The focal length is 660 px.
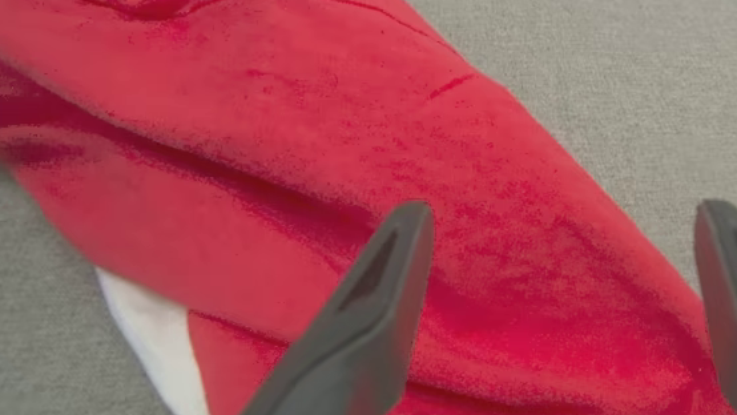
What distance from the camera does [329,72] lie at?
0.164 m

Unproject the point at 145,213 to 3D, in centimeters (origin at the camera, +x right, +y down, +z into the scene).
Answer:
(-5.5, 0.1, 19.1)

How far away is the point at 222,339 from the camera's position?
17.4 centimetres

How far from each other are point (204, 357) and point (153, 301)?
0.91 inches

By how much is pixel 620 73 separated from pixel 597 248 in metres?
0.143

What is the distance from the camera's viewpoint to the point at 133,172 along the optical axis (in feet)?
0.646

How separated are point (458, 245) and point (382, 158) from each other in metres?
0.026

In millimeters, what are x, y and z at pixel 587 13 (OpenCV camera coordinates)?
(104, -95, 301)

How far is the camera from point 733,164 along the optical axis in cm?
21.3

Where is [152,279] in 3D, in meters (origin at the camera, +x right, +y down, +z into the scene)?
(-0.052, 0.017, 0.185)

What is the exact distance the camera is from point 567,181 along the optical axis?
0.149 m

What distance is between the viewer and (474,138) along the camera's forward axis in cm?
15.0

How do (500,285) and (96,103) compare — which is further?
(96,103)

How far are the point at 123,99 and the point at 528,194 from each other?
0.351ft

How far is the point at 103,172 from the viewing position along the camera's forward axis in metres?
0.204

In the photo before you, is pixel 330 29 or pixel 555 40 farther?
pixel 555 40

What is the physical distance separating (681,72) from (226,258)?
19.7 centimetres

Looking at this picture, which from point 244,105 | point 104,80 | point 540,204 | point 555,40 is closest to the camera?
point 540,204

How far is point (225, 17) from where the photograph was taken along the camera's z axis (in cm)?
19.0

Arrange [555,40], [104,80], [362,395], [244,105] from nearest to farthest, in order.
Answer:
[362,395]
[244,105]
[104,80]
[555,40]

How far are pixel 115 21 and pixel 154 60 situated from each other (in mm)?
28

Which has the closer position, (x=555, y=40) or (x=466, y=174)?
(x=466, y=174)

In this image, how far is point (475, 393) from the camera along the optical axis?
0.151m
